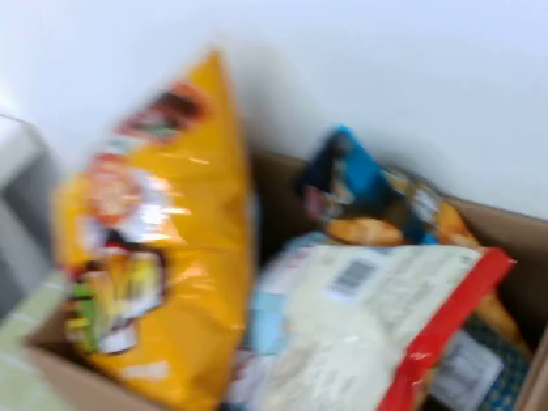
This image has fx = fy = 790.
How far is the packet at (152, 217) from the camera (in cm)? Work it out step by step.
Actual size ≈ 19.4 cm
Endpoints: (150, 102), (157, 401)
Size in the image = √((157 − 150)² + (401 − 102)²) = 299 px
Depth = focal length × actual size / size in the image = 790 × 19.4 / 299 = 51.3 cm
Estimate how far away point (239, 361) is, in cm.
48.2
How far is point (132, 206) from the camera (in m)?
0.509
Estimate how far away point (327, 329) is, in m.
0.453
